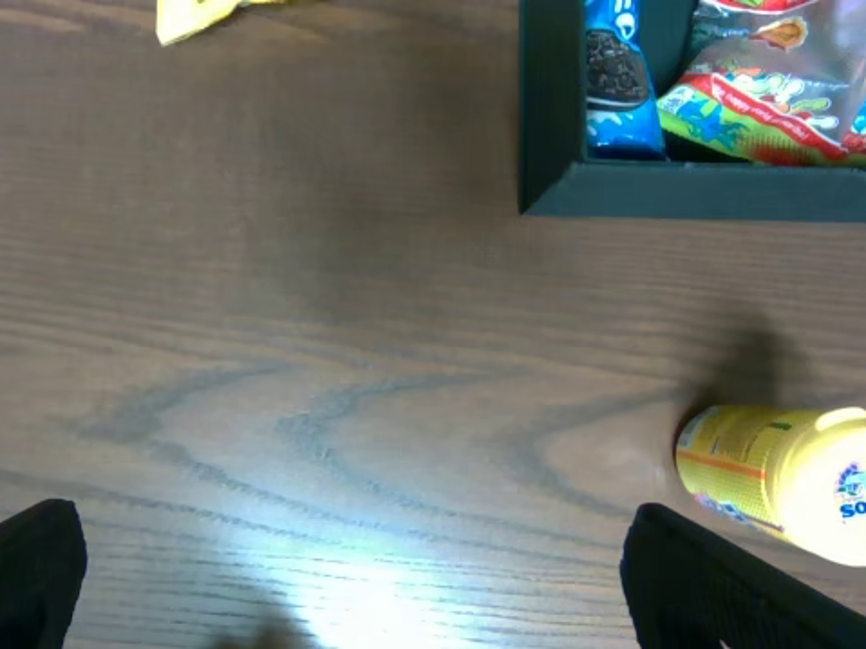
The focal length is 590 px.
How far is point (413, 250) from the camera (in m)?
0.31
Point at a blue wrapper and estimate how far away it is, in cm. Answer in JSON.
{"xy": [622, 125], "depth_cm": 25.9}
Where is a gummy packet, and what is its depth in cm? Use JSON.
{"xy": [787, 96], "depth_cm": 27.0}
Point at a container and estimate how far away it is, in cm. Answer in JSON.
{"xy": [807, 472], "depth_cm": 21.3}
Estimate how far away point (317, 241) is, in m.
0.31
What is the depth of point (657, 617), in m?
0.09
